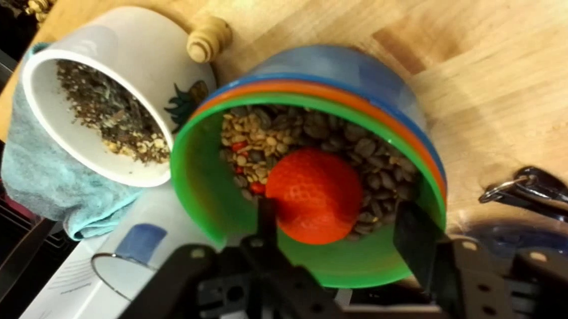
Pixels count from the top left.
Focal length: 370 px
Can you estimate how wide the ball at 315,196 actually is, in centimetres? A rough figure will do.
about 4 centimetres
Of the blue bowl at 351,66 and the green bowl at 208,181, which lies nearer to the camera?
the blue bowl
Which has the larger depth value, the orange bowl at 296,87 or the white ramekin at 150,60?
the white ramekin
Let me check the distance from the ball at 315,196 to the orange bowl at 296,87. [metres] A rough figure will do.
about 0.05 metres
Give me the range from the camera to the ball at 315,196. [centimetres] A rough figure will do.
about 15 centimetres
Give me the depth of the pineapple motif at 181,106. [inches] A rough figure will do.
about 7 inches
